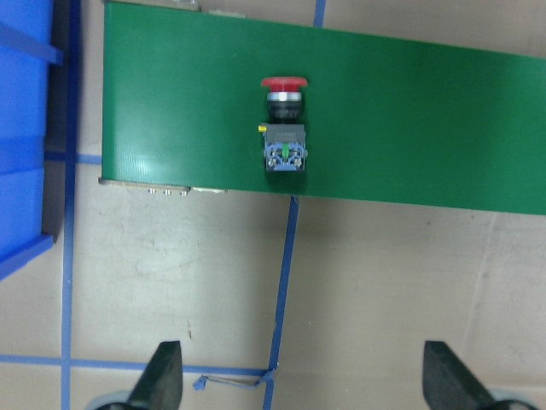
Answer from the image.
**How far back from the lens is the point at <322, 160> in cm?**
36.3

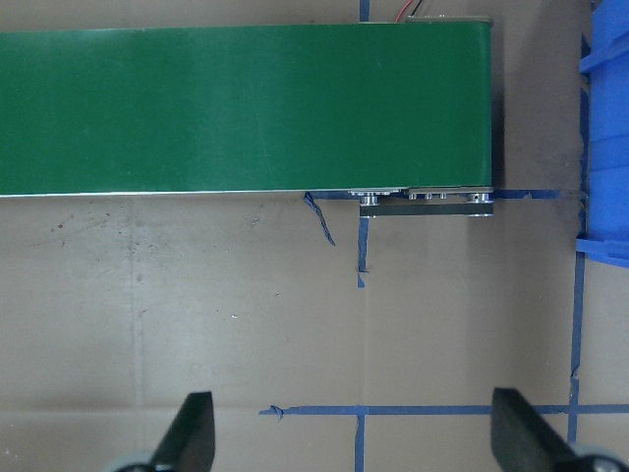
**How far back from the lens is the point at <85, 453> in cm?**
51.2

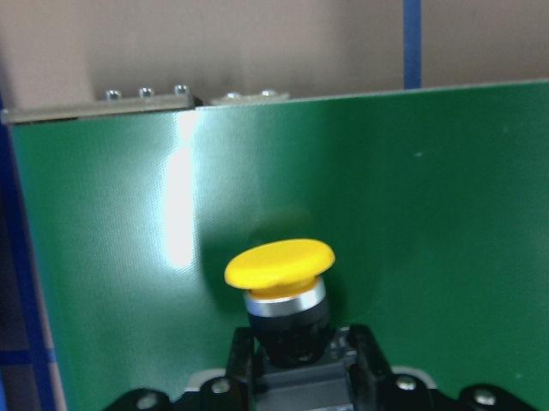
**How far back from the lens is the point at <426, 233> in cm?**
17.0

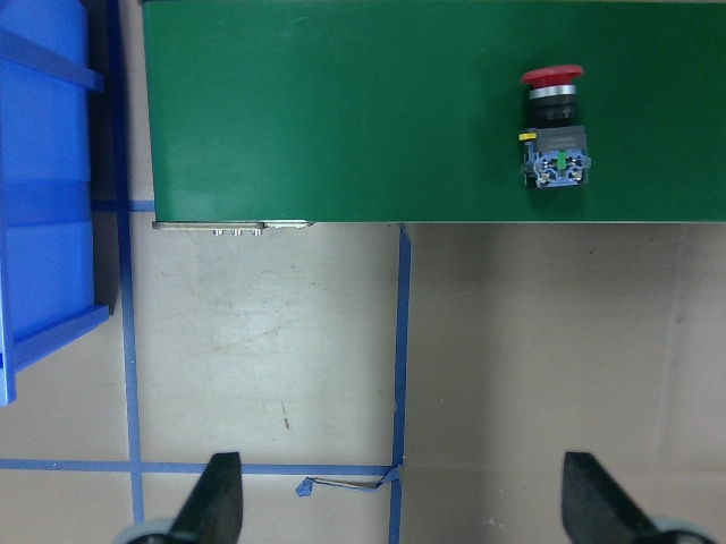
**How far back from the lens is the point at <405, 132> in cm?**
36.6

